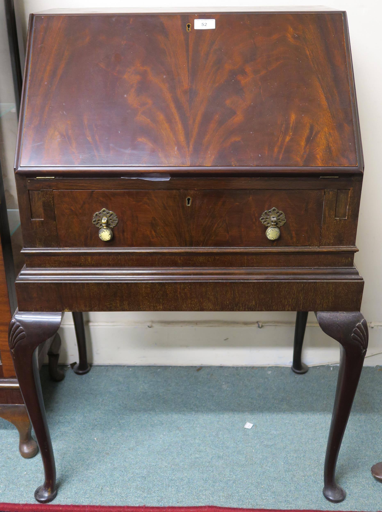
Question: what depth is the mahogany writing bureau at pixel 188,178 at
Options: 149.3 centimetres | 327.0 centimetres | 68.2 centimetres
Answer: 149.3 centimetres

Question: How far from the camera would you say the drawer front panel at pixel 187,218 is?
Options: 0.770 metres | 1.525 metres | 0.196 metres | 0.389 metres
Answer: 1.525 metres

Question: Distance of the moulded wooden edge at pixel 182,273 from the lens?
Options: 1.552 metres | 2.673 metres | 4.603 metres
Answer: 1.552 metres

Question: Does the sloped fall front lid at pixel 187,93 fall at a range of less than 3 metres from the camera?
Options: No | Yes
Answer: Yes

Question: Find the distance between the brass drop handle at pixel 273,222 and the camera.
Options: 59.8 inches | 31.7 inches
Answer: 59.8 inches

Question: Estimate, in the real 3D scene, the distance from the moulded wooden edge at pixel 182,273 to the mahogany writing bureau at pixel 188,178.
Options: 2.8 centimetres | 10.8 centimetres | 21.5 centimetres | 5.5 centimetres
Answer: 21.5 centimetres

